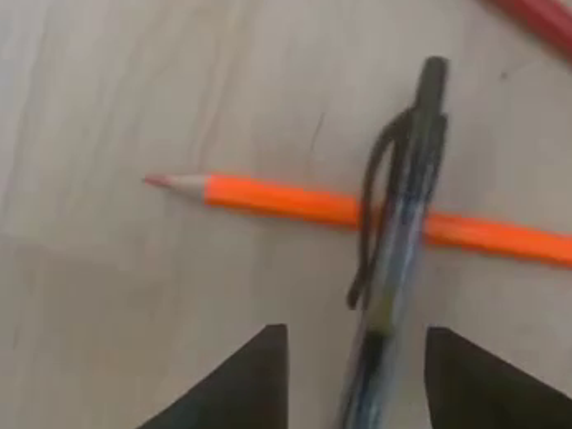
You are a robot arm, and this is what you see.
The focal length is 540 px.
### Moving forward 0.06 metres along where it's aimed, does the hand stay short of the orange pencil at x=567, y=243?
No

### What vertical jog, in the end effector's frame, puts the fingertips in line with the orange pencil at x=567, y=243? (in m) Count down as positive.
-0.019

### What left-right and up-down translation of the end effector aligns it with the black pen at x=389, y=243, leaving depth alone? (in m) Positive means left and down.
-0.009, -0.019

